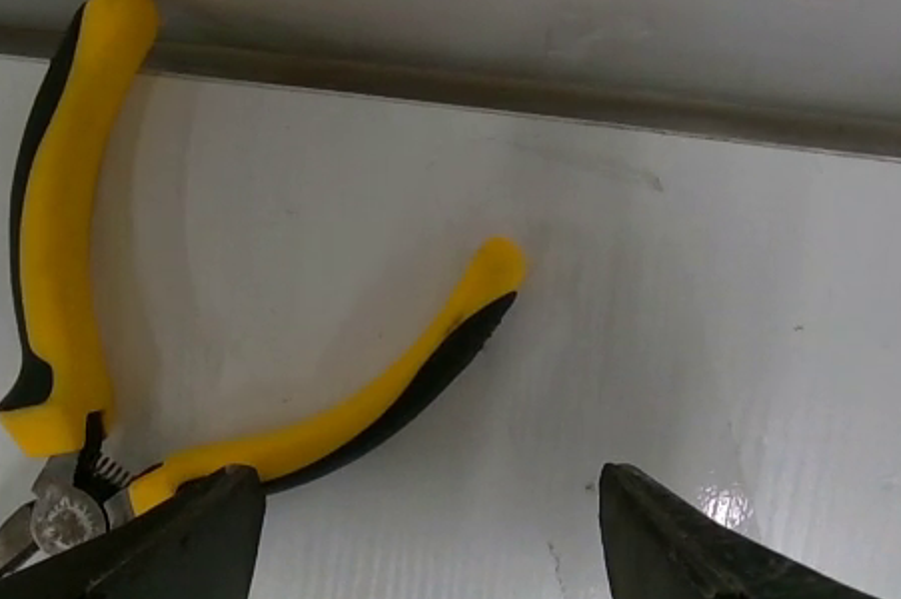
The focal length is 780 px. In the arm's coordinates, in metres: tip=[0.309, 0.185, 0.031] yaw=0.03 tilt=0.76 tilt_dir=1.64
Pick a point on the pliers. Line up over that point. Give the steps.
Pliers: at (56, 412)
Where the gripper would land: (432, 449)
Error right in the image ≈ -0.075 m
Error up in the image ≈ 0.011 m
Image right, in the arm's axes = (cos(yaw), sin(yaw)) = (cos(0.03), sin(0.03)) = (1.000, 0.030)
Image up, in the arm's axes = (-sin(yaw), cos(yaw)) = (-0.030, 1.000)
Move = error right · image right + error up · image up = -0.075 · (1.000, 0.030) + 0.011 · (-0.030, 1.000) = (-0.075, 0.009) m
Target = tip + move = (0.309, 0.185) + (-0.075, 0.009) = (0.234, 0.194) m
Distance to move = √((-0.075)² + 0.009²) = 0.076 m
Lined up before moving (within 0.02 m)? 0.076 ≥ 0.02, so no
